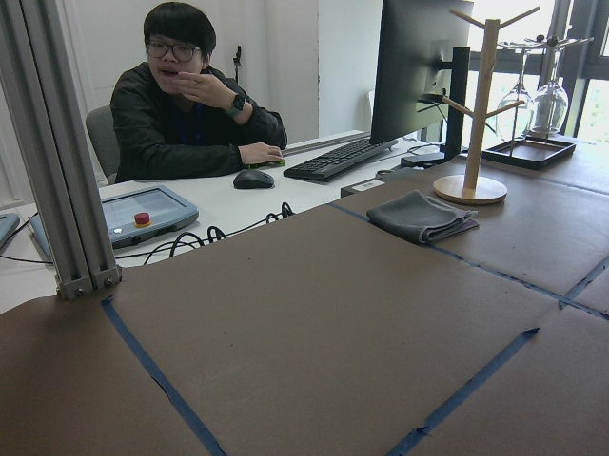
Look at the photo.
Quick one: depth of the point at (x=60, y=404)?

37.5 centimetres

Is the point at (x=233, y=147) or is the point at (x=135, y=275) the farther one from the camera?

The point at (x=233, y=147)

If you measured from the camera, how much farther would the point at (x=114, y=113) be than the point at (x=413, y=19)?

33.3 centimetres

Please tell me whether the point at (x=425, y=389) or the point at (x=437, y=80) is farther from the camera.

The point at (x=437, y=80)

